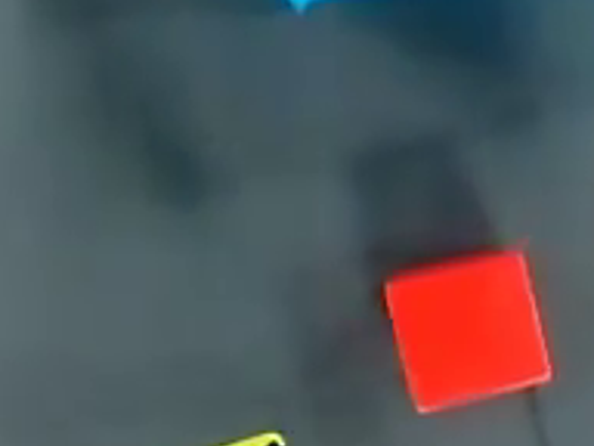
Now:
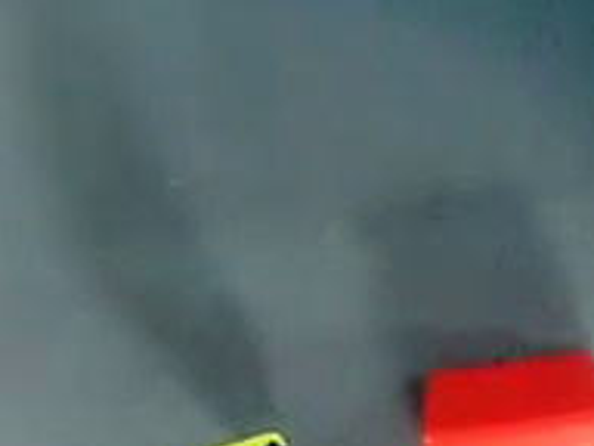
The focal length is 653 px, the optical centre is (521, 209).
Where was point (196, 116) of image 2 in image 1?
[213, 112]
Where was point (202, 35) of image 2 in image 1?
[213, 57]
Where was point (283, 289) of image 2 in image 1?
[284, 229]
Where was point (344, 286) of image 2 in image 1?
[328, 221]
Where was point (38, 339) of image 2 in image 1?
[92, 297]
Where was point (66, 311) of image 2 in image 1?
[116, 270]
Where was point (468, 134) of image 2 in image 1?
[405, 104]
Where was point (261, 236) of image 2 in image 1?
[266, 192]
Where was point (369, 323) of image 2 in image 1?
[348, 246]
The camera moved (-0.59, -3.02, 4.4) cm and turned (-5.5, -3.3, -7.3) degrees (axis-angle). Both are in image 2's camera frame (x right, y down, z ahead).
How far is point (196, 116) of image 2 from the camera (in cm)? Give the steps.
In image 1: (213, 112)
Lens distortion: too large to triangulate
Depth by eye ≈ 10.3 cm
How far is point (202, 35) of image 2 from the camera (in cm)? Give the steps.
In image 1: (213, 57)
Lens distortion: too large to triangulate
Depth by eye ≈ 10.1 cm
